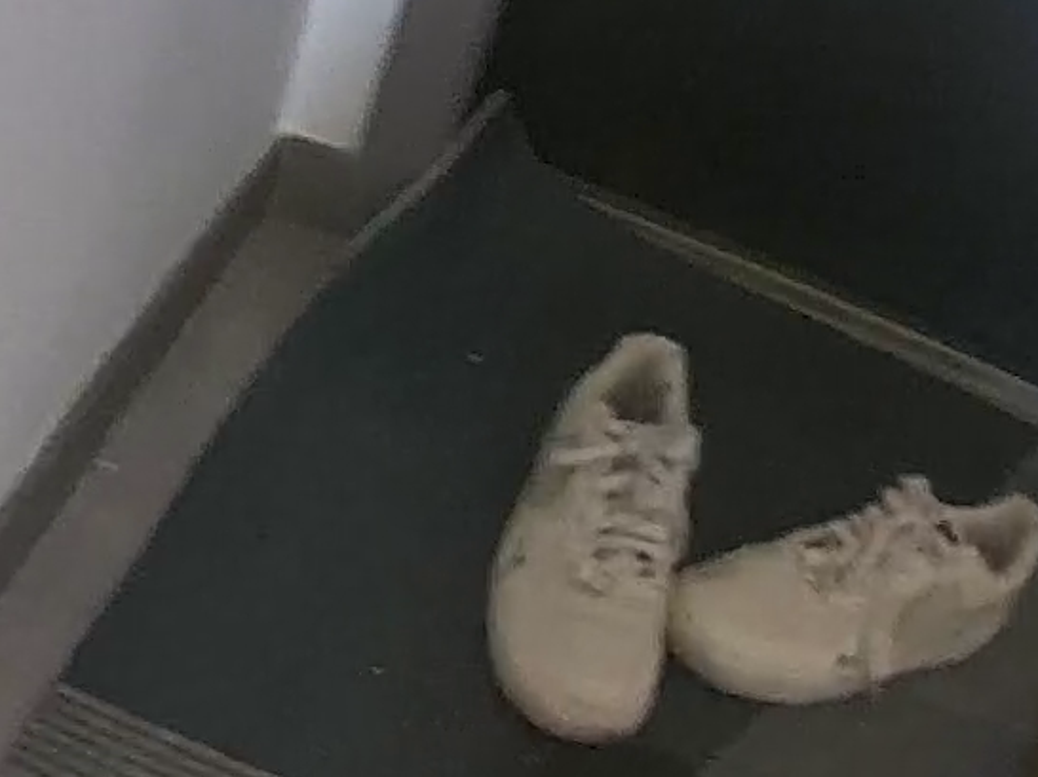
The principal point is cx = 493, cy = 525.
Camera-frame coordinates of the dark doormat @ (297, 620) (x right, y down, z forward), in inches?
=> [-4.2, 3.0, 31.8]
